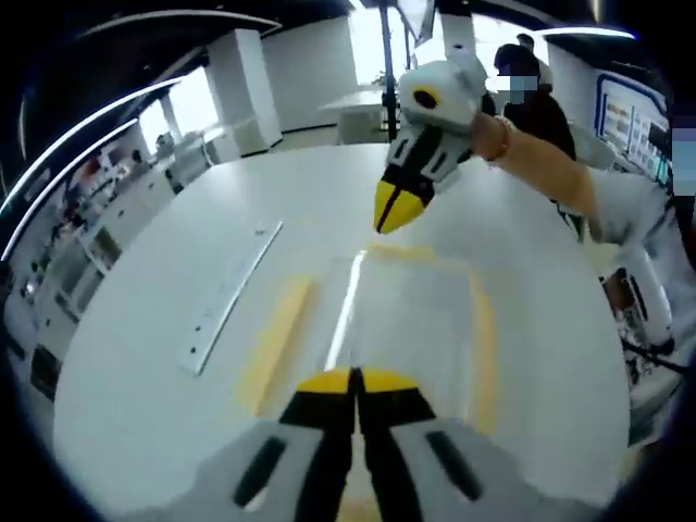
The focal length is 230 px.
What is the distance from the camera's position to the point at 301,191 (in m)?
0.49

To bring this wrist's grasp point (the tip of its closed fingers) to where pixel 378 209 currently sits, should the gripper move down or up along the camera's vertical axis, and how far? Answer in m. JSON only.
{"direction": "up", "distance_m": 0.102}

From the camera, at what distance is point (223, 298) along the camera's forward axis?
29.0 cm

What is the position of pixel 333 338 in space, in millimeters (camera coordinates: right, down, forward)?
(-20, 82, 235)

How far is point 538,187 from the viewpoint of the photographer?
0.683 ft

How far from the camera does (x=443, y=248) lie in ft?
1.02

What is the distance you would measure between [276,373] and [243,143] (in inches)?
183.87

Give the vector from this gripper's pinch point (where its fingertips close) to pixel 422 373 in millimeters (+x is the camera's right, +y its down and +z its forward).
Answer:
(70, 57, 70)

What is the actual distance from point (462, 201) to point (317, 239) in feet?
0.93

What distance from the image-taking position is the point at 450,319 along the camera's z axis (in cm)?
23.2

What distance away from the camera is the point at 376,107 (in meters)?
1.76

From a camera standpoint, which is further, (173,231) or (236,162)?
(236,162)

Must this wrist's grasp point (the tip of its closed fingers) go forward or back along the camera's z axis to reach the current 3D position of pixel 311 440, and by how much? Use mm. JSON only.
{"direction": "back", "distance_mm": 75}

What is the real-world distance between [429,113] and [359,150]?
523 millimetres

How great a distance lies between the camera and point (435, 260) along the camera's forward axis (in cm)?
29.6

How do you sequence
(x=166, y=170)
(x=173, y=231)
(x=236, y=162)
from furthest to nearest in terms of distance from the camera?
(x=166, y=170) > (x=236, y=162) > (x=173, y=231)

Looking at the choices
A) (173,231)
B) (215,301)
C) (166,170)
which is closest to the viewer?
(215,301)

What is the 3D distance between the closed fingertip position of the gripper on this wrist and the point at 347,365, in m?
0.10

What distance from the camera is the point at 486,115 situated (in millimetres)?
188

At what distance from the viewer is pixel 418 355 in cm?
20.9

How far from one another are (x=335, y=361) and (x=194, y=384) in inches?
7.13

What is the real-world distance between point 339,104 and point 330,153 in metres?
1.75

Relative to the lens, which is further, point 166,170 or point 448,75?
point 166,170

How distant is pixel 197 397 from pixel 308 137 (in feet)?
15.66

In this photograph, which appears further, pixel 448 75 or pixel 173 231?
pixel 173 231

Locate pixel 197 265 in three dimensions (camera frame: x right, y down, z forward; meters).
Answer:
(-0.285, 0.007, 0.353)

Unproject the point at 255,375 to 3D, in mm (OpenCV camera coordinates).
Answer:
(-104, 122, 209)
